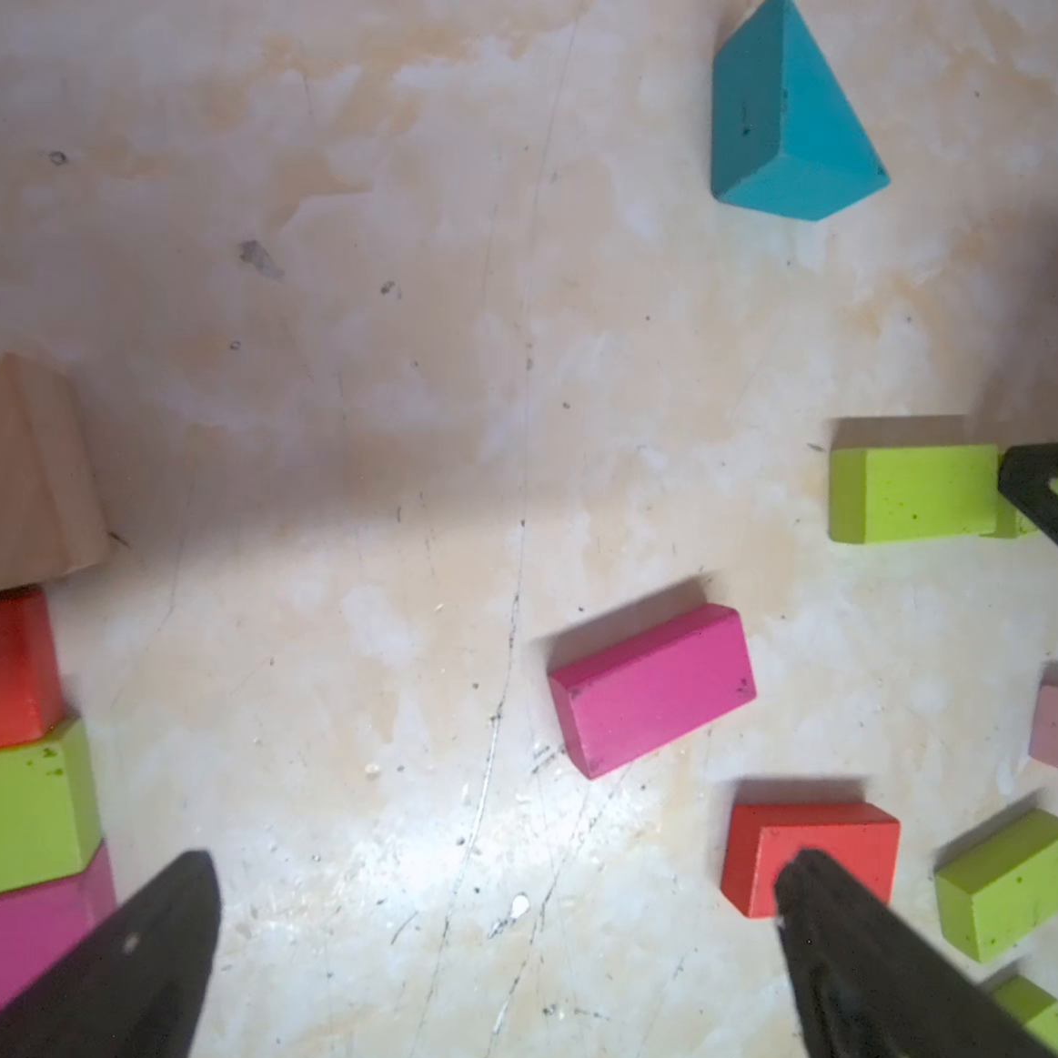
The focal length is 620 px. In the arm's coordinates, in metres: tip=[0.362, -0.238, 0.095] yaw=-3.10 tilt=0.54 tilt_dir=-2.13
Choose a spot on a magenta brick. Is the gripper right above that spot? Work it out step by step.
Magenta brick: at (637, 695)
Where the gripper would land: (404, 723)
Gap right in the picture ≈ 0.064 m
Gap up in the picture ≈ 0.006 m
Picture right, in the arm's axes = (cos(yaw), sin(yaw)) = (cos(-3.10), sin(-3.10)) = (-0.999, -0.042)
Picture up, in the arm's axes = (-sin(yaw), cos(yaw)) = (0.042, -0.999)
Move = gap right * picture right + gap up * picture up = 0.064 * (-0.999, -0.042) + 0.006 * (0.042, -0.999) = (-0.064, -0.009) m
New position = tip + move = (0.362, -0.238) + (-0.064, -0.009) = (0.298, -0.247) m
Length of the move = sqrt((-0.064)^2 + (-0.009)^2) = 0.065 m
Lined up (within 0.02 m)? 0.065 >= 0.02, so no
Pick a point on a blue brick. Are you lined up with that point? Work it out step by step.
Blue brick: at (794, 156)
Where the gripper would land: (404, 723)
Gap right in the picture ≈ 0.100 m
Gap up in the picture ≈ 0.145 m
Picture right, in the arm's axes = (cos(yaw), sin(yaw)) = (cos(-3.10), sin(-3.10)) = (-0.999, -0.042)
Picture up, in the arm's axes = (-sin(yaw), cos(yaw)) = (0.042, -0.999)
Move = gap right * picture right + gap up * picture up = 0.100 * (-0.999, -0.042) + 0.145 * (0.042, -0.999) = (-0.094, -0.149) m
New position = tip + move = (0.362, -0.238) + (-0.094, -0.149) = (0.268, -0.387) m
Length of the move = sqrt((-0.094)^2 + (-0.149)^2) = 0.176 m
Lined up (within 0.02 m)? 0.176 >= 0.02, so no
